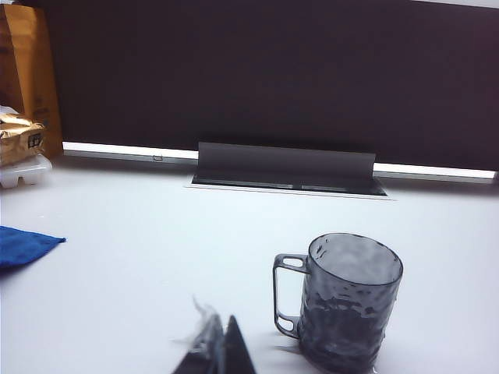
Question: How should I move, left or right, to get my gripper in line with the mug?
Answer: Right.

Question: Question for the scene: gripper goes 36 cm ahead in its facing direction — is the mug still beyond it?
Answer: Nope.

